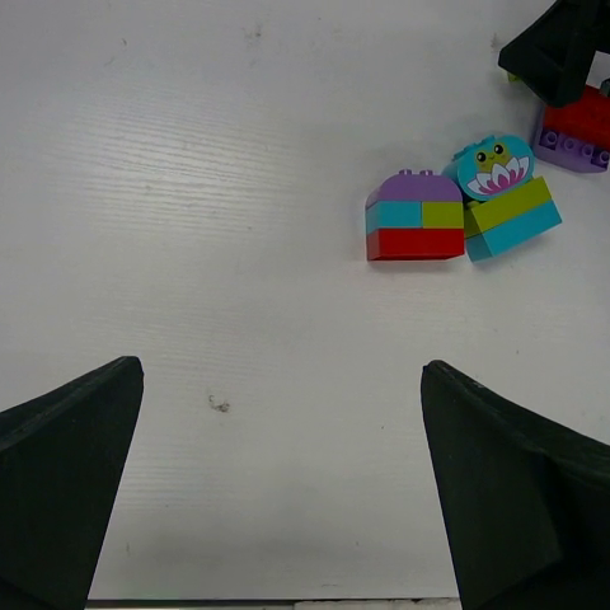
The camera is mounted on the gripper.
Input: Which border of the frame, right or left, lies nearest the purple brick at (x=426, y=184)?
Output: right
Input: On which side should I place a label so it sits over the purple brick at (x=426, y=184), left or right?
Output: right
